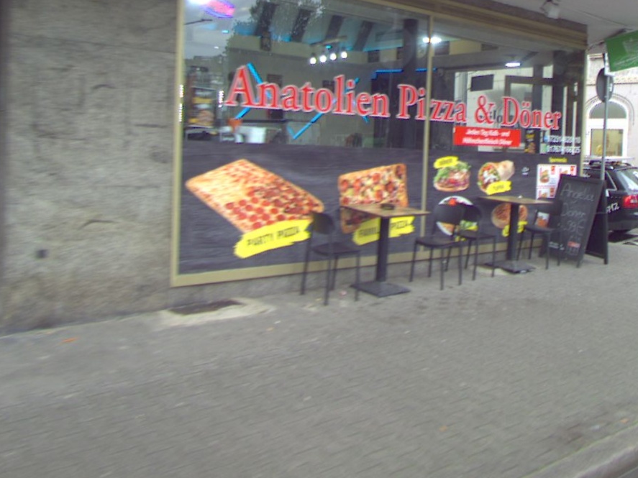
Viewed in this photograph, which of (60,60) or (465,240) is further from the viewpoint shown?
(465,240)

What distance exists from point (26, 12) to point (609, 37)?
7.19 metres

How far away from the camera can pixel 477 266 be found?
788cm

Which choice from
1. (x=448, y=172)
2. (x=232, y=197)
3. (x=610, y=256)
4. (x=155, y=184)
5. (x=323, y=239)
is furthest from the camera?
(x=610, y=256)

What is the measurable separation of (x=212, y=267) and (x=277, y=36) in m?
6.14

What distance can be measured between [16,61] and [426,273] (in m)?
4.34

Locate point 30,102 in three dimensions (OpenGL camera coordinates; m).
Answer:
(-1.97, 0.91, -4.94)

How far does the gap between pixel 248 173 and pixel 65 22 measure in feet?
6.09

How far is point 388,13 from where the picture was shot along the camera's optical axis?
23.7 ft

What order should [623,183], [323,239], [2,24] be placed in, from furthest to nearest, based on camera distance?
[623,183] > [323,239] > [2,24]

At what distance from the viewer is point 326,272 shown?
6686 millimetres

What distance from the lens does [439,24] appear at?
766cm

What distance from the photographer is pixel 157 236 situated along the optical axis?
559 cm

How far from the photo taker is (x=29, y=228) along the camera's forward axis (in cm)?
503

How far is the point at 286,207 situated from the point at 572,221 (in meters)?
4.03

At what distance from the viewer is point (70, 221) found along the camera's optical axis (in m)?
5.24

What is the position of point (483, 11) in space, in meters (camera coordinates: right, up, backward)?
(1.83, 2.43, -7.65)

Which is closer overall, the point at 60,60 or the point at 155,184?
the point at 60,60

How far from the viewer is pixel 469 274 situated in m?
7.47

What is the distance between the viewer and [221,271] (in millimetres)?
5985

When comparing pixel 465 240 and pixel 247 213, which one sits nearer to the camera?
pixel 247 213

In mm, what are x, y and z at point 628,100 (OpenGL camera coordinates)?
(10622, 4530, -23684)

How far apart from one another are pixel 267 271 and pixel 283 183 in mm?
747
